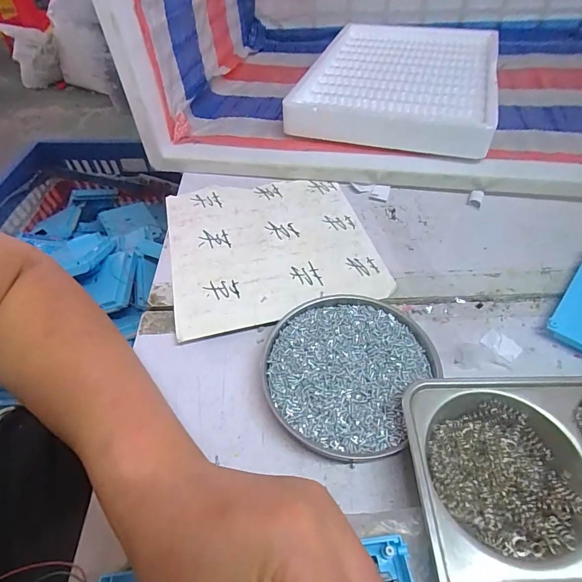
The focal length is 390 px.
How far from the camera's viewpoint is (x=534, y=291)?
36.9 centimetres

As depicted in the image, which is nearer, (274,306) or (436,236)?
(274,306)

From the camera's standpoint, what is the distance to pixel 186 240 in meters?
0.426

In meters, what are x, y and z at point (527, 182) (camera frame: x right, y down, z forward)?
(0.273, -0.125, 0.447)

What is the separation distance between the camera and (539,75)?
63.4 centimetres

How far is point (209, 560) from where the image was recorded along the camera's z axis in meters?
0.145

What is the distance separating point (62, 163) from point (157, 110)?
0.810 m

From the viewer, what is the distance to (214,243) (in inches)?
16.47

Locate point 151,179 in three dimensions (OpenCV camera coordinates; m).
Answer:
(-0.405, -0.323, 1.126)

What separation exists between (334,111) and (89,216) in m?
0.919

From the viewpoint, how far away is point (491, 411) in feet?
0.895

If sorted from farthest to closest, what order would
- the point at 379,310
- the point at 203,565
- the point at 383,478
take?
1. the point at 379,310
2. the point at 383,478
3. the point at 203,565

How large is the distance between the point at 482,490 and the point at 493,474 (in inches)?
0.50

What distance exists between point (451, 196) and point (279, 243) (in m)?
0.219

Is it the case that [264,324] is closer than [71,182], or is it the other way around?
[264,324]

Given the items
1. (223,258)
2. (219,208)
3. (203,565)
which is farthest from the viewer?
(219,208)

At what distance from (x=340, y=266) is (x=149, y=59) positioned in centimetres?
32.5

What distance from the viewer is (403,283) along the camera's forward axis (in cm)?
37.7

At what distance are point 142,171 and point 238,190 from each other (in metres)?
0.761

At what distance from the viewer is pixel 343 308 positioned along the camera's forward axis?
1.135 ft

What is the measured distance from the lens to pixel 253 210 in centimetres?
45.8

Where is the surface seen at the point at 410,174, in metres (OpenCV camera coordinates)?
(0.144, -0.140, 0.467)

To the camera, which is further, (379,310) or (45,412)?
(379,310)
